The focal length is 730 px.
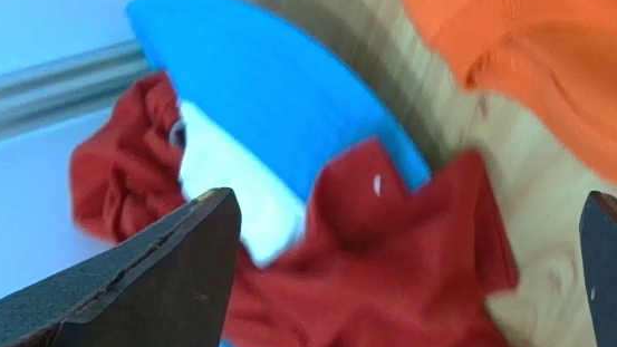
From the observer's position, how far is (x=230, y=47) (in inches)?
12.85

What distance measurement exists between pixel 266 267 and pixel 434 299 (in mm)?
86

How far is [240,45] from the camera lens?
1.060 ft

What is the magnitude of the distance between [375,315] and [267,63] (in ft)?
0.380

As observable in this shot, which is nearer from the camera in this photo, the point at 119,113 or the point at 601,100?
the point at 601,100

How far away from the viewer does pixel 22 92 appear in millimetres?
508

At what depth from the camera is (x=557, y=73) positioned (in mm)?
232

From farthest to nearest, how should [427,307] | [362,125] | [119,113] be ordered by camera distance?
1. [119,113]
2. [362,125]
3. [427,307]

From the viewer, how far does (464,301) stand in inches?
11.44

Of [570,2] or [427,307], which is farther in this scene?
[427,307]

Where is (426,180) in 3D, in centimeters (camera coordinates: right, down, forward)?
(5.1, 0.3, 30.8)

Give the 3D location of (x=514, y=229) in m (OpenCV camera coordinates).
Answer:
(0.088, 0.024, 0.300)

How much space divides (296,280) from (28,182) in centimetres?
26.2

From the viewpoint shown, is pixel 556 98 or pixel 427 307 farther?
pixel 427 307

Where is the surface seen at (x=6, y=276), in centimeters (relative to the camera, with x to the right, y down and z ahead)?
(-17.6, 6.0, 46.2)

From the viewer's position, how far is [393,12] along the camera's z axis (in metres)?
0.313

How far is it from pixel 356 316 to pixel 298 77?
0.336ft

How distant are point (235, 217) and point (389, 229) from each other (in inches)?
6.39

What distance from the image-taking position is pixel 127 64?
54.3 centimetres

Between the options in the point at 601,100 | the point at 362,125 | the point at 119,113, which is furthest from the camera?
the point at 119,113

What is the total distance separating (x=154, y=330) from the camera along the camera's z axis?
108 mm

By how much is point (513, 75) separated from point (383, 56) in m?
0.089

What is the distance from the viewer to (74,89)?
52.1 centimetres
